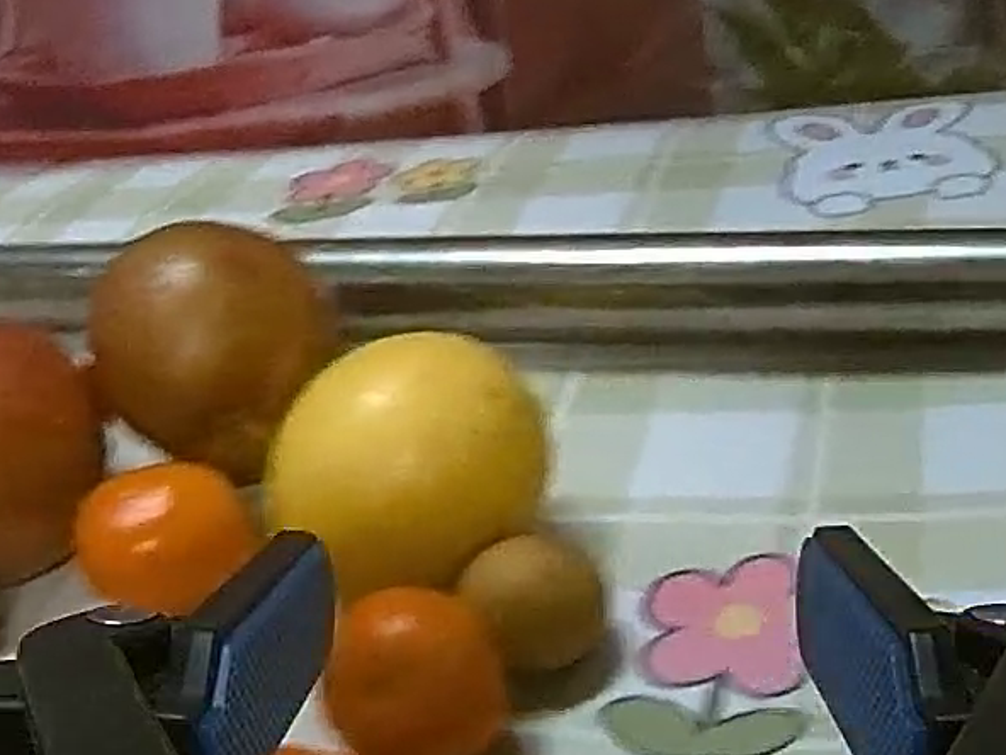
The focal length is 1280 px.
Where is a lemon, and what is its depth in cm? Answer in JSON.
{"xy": [412, 453], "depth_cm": 24.1}
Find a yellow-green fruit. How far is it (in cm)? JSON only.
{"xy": [534, 592], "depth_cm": 23.0}
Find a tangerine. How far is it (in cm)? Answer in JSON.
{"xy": [412, 684], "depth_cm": 20.7}
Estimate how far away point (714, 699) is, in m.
0.225
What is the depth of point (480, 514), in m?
0.242
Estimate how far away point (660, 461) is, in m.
0.292
